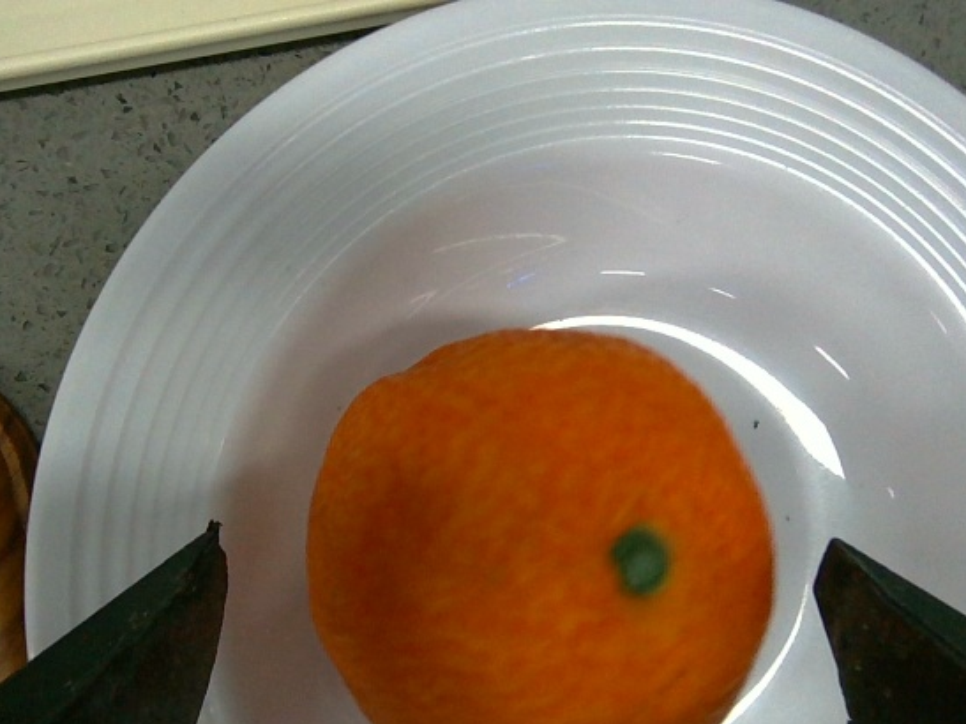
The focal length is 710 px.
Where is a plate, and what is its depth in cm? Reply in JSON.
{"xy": [414, 230], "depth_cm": 13.3}
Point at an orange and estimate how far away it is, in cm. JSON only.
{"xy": [537, 562], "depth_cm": 8.3}
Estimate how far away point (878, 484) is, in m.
0.150
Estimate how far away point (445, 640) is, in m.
0.084
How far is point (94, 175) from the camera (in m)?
0.155
